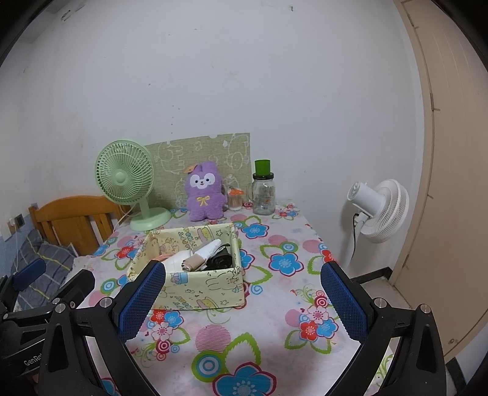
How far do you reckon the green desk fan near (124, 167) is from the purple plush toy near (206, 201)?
29.4 centimetres
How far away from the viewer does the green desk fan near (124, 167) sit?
47.3 centimetres
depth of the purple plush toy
62.6 centimetres
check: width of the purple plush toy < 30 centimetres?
Yes
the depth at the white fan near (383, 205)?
60.1 centimetres
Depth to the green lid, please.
59.3 centimetres
